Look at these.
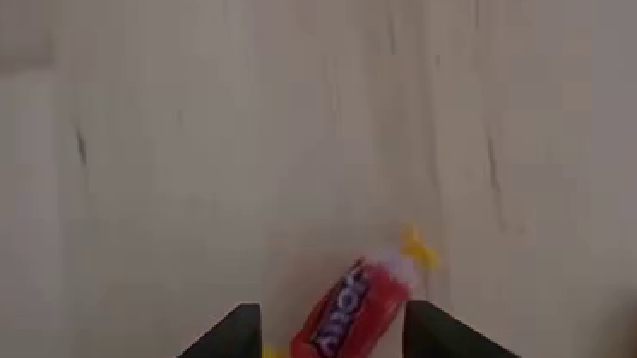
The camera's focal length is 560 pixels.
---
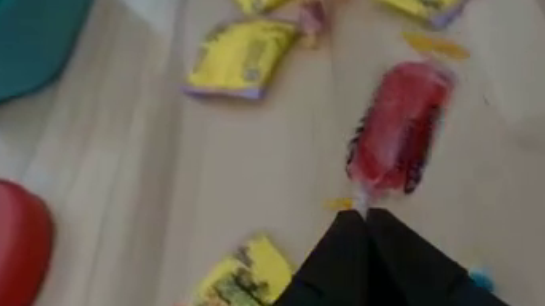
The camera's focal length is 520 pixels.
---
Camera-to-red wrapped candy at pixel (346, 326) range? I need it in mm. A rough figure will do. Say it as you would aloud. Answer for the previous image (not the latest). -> One hundred twenty-four millimetres
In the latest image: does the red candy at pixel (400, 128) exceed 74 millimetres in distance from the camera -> Yep
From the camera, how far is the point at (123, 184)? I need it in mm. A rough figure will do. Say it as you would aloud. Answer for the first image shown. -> One hundred twenty-nine millimetres
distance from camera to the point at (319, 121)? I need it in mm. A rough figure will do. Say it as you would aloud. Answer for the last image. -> Three hundred twenty-one millimetres
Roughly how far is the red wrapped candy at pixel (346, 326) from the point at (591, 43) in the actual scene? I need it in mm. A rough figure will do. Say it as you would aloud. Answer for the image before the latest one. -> Ninety-seven millimetres
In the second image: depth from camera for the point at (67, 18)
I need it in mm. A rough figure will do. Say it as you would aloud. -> Five hundred three millimetres
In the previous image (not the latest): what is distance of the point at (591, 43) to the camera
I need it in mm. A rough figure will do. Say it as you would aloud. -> One hundred fifty-four millimetres
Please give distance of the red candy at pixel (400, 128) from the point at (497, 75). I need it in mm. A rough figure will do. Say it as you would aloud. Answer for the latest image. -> Two hundred seven millimetres
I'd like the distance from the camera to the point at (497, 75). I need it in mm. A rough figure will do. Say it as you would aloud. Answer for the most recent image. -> Two hundred eighty-four millimetres
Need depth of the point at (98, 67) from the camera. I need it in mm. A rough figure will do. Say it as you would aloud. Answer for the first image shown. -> One hundred thirty-three millimetres
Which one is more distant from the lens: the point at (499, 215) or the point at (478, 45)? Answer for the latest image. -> The point at (478, 45)
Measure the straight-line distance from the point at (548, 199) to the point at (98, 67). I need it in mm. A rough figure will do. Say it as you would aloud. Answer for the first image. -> One hundred sixteen millimetres
